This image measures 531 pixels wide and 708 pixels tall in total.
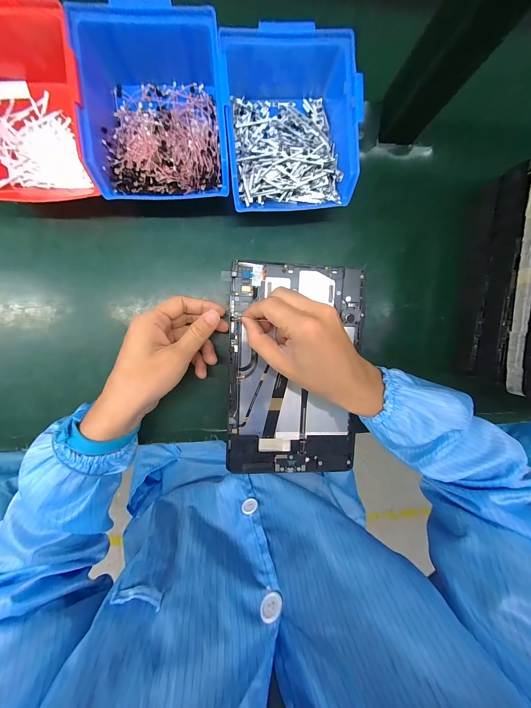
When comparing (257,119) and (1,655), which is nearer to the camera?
(1,655)

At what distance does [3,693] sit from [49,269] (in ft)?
1.160

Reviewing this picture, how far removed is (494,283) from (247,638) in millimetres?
421

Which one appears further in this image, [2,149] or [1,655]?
[2,149]

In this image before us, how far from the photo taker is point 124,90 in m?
0.259

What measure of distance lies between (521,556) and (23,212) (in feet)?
1.896

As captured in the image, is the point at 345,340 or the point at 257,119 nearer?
the point at 345,340

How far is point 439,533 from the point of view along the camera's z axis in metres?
0.267

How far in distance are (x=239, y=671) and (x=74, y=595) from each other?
0.203 m

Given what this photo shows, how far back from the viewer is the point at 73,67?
0.199 metres

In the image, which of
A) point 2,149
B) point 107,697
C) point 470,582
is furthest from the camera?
point 2,149

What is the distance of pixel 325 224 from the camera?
0.995 feet

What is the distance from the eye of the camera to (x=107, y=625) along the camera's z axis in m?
0.199

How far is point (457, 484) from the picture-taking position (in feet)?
0.881

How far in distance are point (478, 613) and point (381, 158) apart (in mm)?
455

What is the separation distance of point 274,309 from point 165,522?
308 millimetres

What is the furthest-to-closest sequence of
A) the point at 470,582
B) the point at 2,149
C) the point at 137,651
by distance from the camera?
1. the point at 2,149
2. the point at 470,582
3. the point at 137,651

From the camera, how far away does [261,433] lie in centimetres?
29.1

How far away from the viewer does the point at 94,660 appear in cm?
17.9

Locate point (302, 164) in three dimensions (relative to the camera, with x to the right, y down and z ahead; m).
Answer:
(0.039, -0.198, 0.260)

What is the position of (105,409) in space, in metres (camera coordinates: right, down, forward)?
(-0.140, 0.049, 0.217)

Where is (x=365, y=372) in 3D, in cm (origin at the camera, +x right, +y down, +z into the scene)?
(9.6, 1.8, 23.9)

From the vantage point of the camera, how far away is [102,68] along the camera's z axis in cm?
23.7
